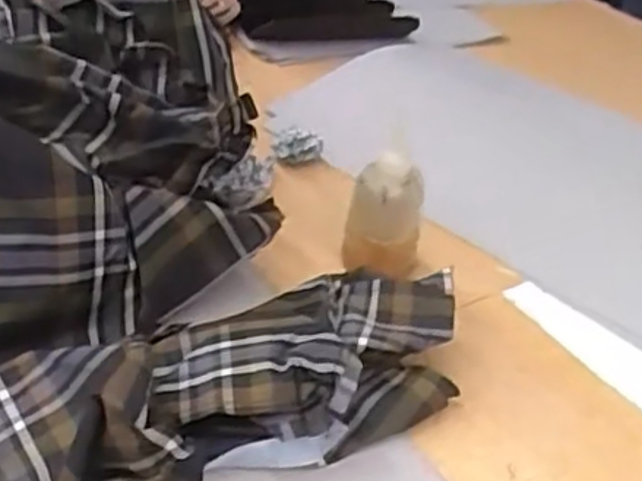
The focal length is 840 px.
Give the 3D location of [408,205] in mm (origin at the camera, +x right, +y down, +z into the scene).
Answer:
(72, -29, 689)

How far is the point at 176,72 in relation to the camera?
70.2 centimetres

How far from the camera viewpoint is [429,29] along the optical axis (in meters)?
1.15

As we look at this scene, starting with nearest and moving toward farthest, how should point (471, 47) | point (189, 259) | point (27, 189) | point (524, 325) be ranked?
point (27, 189), point (189, 259), point (524, 325), point (471, 47)

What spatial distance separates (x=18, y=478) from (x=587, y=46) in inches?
39.32

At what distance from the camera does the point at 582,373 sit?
0.67 m

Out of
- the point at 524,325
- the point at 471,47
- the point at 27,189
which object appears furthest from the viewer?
the point at 471,47

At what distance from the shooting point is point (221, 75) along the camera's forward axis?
31.24 inches

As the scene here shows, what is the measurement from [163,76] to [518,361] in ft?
1.23

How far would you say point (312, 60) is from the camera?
1.08 metres

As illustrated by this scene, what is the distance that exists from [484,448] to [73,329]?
304mm

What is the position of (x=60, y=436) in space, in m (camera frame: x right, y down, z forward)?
(-0.160, 0.120, 0.516)

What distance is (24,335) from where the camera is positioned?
23.02 inches

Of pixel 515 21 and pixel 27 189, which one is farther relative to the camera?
pixel 515 21

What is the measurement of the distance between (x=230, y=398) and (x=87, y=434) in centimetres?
9.2

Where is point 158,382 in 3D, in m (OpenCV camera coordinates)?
(-0.107, 0.094, 0.557)

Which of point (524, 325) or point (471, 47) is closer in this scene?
point (524, 325)

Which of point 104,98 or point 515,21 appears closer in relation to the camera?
point 104,98

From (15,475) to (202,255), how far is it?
8.25 inches

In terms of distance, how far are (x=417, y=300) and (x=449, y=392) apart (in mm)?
71

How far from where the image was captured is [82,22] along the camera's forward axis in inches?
25.72

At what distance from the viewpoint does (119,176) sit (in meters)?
0.61

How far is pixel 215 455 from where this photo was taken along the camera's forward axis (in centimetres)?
53.5
